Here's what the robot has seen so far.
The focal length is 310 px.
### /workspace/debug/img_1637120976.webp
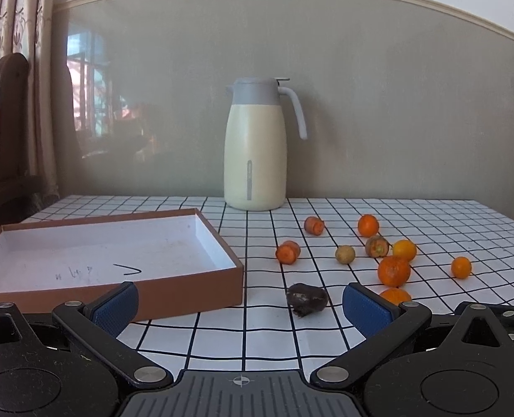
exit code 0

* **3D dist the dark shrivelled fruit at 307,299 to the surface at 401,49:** 72.6 cm
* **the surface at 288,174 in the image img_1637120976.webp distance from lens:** 77.3 cm
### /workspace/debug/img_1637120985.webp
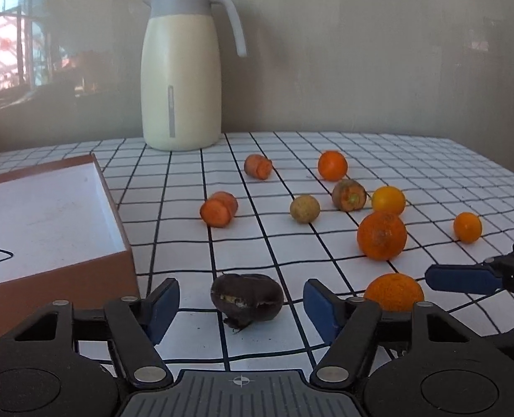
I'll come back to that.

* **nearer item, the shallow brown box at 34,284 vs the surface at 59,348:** the surface at 59,348
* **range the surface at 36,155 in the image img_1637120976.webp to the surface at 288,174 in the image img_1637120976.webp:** 68.6 cm
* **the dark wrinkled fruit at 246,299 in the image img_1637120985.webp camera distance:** 16.7 cm
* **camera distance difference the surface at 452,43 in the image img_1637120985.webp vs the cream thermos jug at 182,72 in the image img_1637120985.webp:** 18.6 cm
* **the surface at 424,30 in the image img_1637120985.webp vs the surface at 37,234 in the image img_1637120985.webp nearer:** the surface at 37,234 in the image img_1637120985.webp
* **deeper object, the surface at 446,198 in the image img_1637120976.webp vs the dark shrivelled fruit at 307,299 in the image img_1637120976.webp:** the surface at 446,198 in the image img_1637120976.webp
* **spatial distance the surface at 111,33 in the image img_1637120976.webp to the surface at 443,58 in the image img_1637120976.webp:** 91.1 cm
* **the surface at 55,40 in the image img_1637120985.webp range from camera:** 46.2 cm
